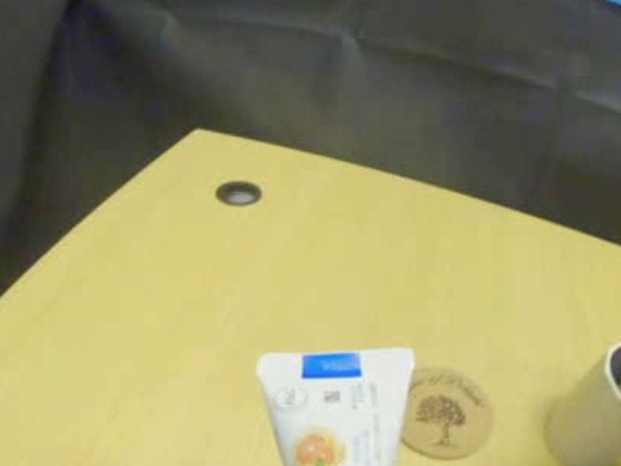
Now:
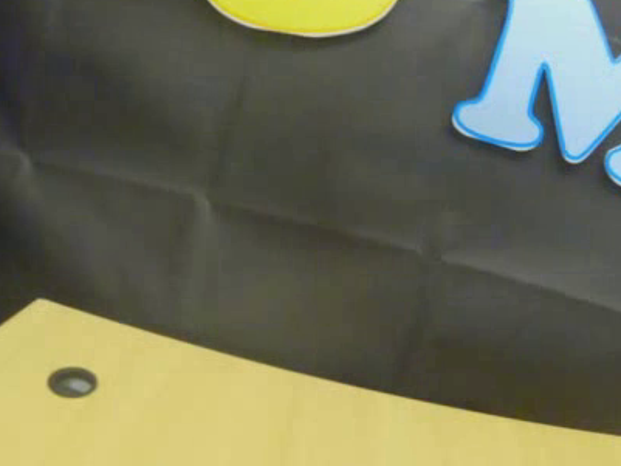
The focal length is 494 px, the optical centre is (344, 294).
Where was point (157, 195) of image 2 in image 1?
[305, 39]
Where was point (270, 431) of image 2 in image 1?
[419, 238]
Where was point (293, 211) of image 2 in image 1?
[436, 51]
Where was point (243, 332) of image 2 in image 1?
[389, 160]
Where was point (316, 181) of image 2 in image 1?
[456, 26]
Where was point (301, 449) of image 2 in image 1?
[447, 255]
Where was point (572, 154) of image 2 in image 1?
out of view
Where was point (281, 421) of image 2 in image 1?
[428, 232]
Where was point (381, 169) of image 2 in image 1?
[516, 17]
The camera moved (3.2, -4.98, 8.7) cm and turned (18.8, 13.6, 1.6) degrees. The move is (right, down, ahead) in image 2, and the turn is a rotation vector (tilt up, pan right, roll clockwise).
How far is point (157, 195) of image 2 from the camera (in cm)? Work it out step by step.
Same point in image 1: (305, 39)
Lens distortion: too large to triangulate
Depth by eye ≈ 71.5 cm
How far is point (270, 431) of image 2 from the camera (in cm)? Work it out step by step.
Same point in image 1: (419, 238)
Lens distortion: too large to triangulate
Depth by eye ≈ 54.1 cm
